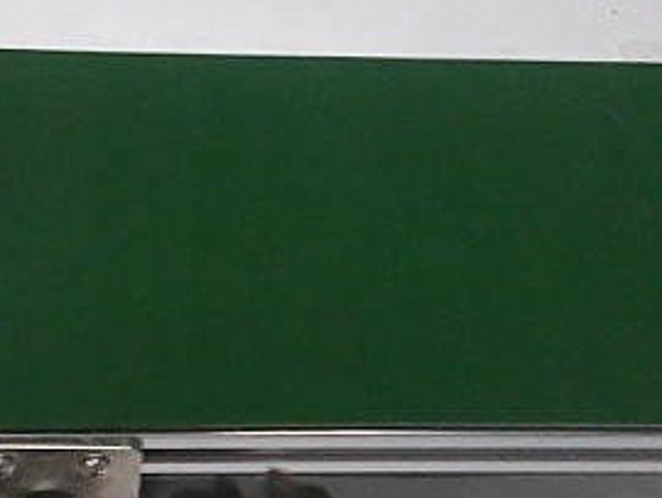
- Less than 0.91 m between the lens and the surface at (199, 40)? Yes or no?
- Yes
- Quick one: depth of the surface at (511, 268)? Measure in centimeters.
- It's roughly 36.2 cm from the lens.
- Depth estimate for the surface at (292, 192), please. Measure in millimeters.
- The camera is 371 mm from the surface at (292, 192).
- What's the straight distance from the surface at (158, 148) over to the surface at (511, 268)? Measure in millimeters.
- Approximately 115 mm.
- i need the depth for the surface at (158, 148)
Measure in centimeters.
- Around 37.6 cm.
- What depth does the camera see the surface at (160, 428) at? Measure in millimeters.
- That's 310 mm.
